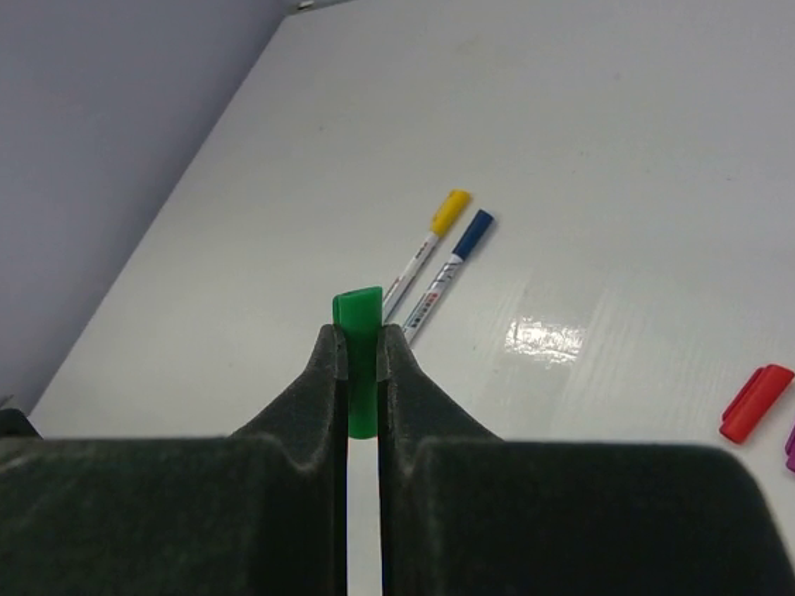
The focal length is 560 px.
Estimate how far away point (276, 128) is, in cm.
66.4
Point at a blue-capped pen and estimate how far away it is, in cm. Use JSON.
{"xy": [451, 264], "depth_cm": 40.0}
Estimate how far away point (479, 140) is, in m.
0.460
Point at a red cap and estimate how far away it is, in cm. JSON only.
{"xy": [756, 405], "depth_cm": 25.5}
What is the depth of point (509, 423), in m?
0.326
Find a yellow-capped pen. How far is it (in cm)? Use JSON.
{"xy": [423, 254], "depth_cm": 42.3}
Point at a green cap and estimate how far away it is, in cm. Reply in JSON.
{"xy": [360, 341], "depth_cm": 13.1}
